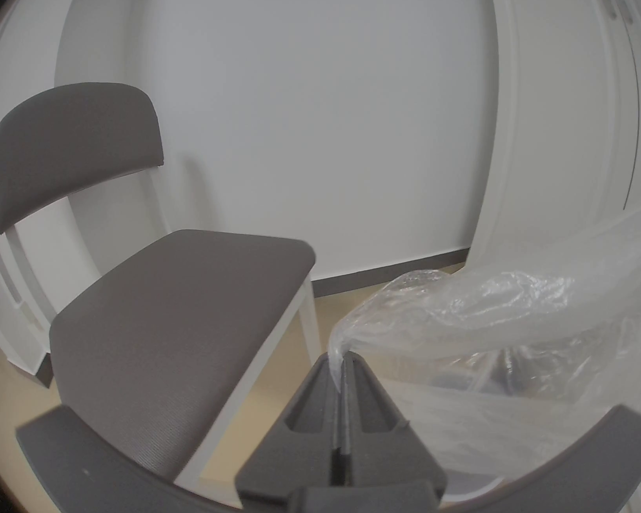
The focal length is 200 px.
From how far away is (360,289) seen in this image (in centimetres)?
86.9

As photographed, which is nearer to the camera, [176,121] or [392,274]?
[176,121]

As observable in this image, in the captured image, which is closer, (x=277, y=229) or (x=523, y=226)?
(x=523, y=226)

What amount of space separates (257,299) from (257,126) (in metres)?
0.50

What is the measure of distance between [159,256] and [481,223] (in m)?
0.85

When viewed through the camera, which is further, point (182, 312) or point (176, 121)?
point (176, 121)

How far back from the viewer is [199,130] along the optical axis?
1.513 feet

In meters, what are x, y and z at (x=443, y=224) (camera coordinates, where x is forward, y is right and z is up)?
(0.795, 0.542, 0.138)

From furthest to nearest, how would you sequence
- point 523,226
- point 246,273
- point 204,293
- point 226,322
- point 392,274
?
point 392,274 → point 523,226 → point 246,273 → point 204,293 → point 226,322

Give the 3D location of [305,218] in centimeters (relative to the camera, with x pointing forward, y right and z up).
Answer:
(66.4, -5.2, 12.5)

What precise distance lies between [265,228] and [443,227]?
73.9 centimetres

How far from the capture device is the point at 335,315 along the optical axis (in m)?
0.75

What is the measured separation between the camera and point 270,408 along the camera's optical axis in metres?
0.47

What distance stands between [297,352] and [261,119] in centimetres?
70.4

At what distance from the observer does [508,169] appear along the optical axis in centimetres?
39.7

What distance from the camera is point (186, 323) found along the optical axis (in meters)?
0.18

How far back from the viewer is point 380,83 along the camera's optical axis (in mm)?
472

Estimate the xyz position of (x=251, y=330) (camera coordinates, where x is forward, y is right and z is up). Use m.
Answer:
(0.187, -0.067, -0.071)

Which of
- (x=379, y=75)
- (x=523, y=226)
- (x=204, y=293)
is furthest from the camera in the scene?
(x=379, y=75)

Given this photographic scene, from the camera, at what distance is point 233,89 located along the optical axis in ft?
1.39

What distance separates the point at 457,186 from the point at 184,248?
3.080 feet

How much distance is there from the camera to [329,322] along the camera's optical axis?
72.7 cm
